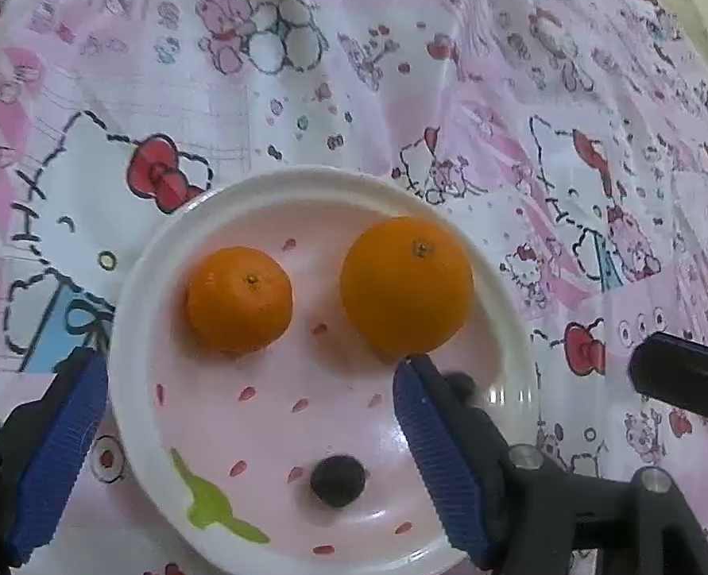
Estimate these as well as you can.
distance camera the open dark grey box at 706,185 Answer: The camera can't see the open dark grey box from here.
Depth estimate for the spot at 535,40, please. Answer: Roughly 376 millimeters
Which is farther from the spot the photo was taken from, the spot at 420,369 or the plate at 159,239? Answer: The plate at 159,239
